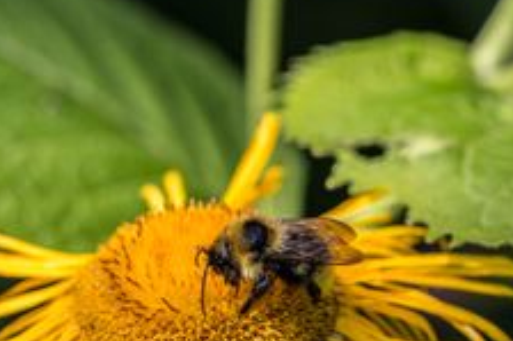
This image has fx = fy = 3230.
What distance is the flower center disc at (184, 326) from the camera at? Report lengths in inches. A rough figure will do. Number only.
13

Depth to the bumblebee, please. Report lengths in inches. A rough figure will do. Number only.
13

